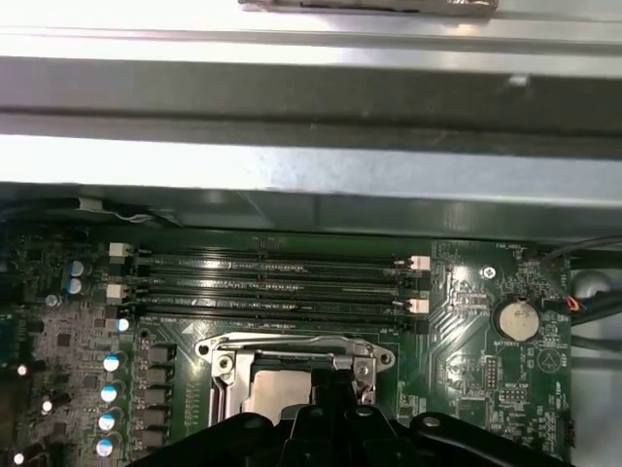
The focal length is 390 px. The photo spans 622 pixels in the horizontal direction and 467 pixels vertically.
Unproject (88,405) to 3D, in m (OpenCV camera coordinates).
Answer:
(-0.114, 0.087, 0.198)

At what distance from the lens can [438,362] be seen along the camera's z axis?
7.78 inches

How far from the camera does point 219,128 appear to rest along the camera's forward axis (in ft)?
0.18

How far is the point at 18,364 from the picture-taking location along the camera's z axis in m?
0.20

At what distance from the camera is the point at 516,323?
193mm

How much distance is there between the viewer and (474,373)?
0.20 meters

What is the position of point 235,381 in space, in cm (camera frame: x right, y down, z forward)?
(-3.6, 7.2, 19.2)

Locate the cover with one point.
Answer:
(225, 374)

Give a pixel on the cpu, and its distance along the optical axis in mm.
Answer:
[278,394], 190 mm

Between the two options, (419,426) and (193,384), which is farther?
(193,384)

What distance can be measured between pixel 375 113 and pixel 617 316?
23.7 centimetres

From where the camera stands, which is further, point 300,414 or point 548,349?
point 548,349

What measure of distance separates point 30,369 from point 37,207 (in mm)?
91

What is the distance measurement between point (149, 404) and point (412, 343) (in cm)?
13.9

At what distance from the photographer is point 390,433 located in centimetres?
9.9

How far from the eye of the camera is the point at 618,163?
5.5cm

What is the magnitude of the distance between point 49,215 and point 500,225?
0.678 ft

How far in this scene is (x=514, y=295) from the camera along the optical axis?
0.646 feet
